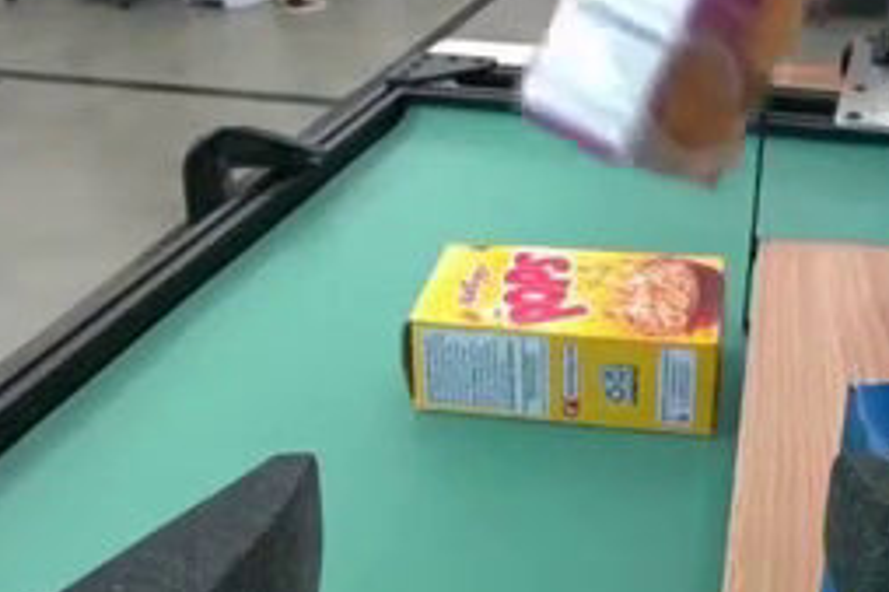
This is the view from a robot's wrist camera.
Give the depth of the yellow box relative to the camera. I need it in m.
Roughly 0.429m from the viewpoint.
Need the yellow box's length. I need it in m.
My estimate is 0.120m.
